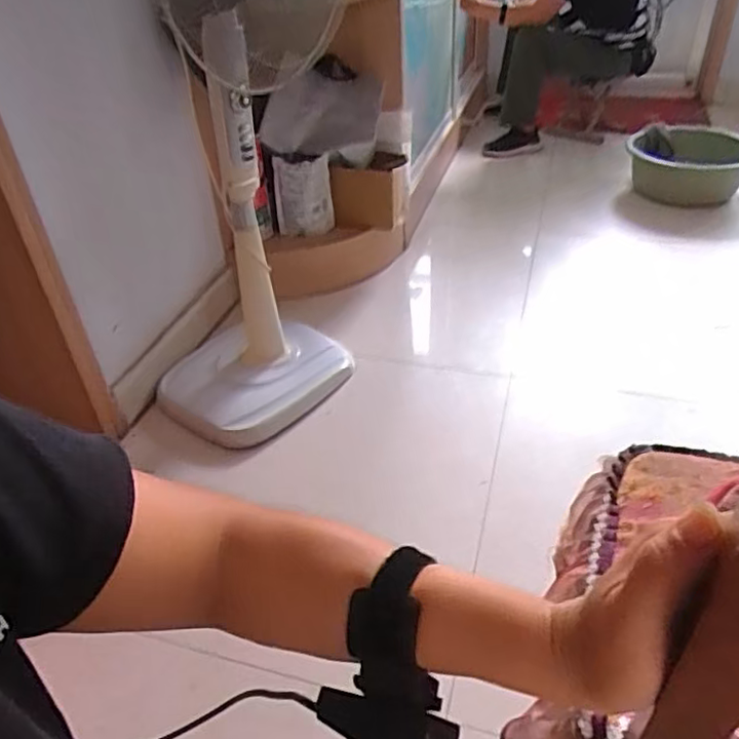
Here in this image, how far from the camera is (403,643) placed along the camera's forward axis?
309 millimetres

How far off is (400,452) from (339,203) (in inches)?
29.63

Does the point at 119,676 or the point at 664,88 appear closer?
the point at 119,676

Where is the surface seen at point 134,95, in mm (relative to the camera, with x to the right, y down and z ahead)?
(-430, -502, 1142)

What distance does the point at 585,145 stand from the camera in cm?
235.8

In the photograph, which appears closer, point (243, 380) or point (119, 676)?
point (119, 676)

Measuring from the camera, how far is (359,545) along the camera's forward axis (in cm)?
33.1

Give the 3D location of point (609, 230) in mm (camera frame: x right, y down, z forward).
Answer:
(796, -462, 2068)

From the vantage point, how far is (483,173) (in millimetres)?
2247

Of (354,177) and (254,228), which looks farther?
(354,177)

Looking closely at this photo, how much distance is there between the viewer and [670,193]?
2027 mm

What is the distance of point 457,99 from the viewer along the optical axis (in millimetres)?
2212

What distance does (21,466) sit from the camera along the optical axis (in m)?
0.260

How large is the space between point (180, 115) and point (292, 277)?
574 millimetres

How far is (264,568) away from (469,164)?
2207 mm

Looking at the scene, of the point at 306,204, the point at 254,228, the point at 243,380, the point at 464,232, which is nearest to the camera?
the point at 254,228

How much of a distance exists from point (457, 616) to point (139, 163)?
1.198 m

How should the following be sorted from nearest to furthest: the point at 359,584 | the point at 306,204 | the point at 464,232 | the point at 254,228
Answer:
the point at 359,584, the point at 254,228, the point at 306,204, the point at 464,232

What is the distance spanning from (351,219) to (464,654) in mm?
1531

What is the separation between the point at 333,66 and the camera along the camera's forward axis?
146.4 centimetres

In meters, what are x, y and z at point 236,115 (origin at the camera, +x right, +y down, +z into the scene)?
(-0.222, -0.424, 1.039)

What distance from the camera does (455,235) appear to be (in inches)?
79.82

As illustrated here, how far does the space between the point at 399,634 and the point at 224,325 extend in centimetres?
121.8
